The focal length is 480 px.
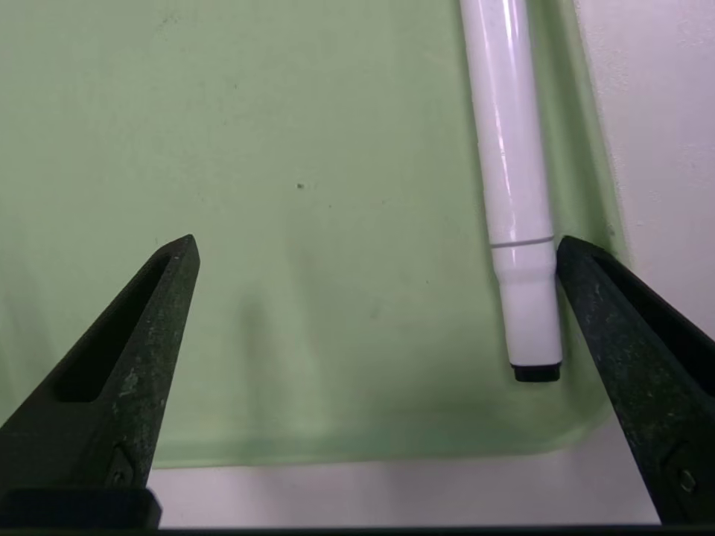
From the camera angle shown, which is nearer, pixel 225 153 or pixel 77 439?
pixel 77 439

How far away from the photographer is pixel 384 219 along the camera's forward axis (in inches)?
5.77

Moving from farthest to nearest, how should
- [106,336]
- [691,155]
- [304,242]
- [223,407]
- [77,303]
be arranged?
1. [77,303]
2. [223,407]
3. [304,242]
4. [691,155]
5. [106,336]

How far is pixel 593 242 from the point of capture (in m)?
0.13

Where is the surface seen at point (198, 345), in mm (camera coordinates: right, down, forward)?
(-60, 29, 178)

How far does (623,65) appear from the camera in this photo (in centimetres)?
12.1

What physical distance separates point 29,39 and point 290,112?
0.415 ft

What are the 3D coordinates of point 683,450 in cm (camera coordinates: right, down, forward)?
(5.2, 2.9, 7.8)

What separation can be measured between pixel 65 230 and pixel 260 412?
11.4 centimetres

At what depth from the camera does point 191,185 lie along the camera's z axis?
17.0 cm

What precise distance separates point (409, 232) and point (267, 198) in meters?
0.05

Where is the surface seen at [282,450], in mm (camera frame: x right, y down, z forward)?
(-27, 66, 172)

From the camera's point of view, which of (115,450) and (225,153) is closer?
(115,450)

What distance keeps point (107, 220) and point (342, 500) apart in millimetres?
139

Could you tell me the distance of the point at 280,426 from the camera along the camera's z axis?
0.17 meters

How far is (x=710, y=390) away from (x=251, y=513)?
161mm

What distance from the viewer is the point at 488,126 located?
127 millimetres

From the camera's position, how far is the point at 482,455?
147 millimetres

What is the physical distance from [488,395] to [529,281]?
0.04 meters

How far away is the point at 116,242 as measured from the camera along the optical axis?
18.7 cm

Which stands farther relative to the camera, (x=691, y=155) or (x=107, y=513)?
(x=691, y=155)

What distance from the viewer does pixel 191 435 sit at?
18.6 centimetres

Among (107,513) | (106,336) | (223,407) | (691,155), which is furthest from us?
(223,407)
